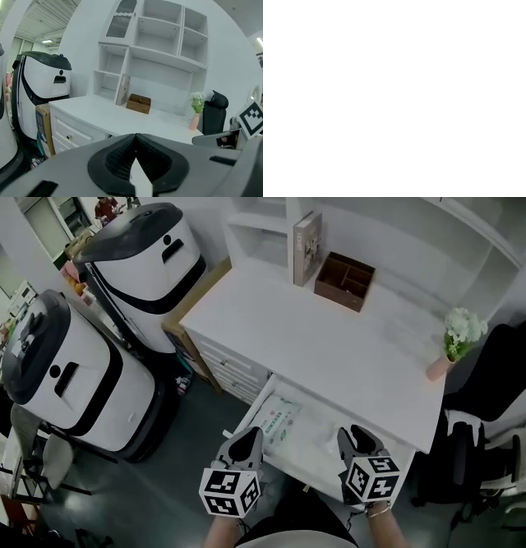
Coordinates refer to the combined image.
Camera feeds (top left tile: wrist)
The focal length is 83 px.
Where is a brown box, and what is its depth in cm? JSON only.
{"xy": [139, 103], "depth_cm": 65.8}
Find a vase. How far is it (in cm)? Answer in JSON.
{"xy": [195, 117], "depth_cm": 51.4}
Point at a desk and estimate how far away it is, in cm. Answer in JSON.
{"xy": [108, 116], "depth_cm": 44.1}
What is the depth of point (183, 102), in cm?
84.0
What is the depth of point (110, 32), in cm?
60.9
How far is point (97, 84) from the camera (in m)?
0.79
